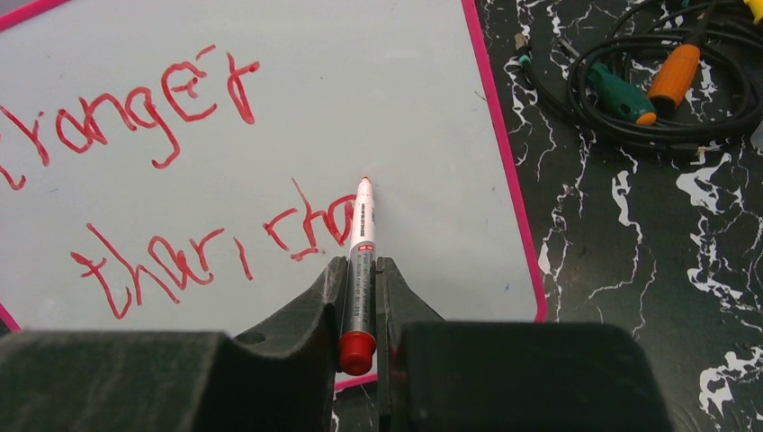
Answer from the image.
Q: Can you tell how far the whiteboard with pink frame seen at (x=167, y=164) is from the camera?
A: 23 centimetres
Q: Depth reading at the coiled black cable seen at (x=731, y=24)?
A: 36 centimetres
